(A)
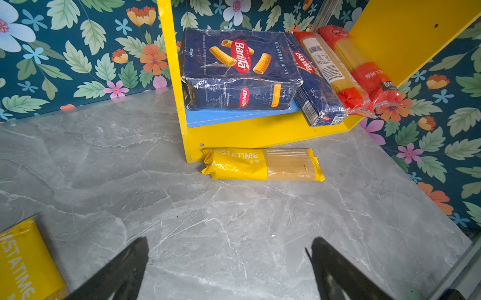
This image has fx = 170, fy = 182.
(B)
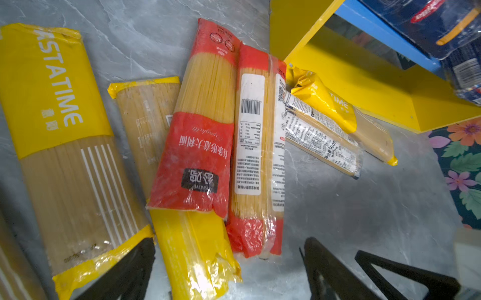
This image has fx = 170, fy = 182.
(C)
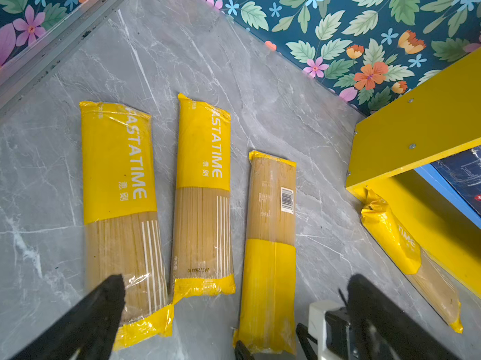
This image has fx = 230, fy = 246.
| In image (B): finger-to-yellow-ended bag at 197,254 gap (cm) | 11 |
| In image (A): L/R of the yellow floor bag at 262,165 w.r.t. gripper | right |
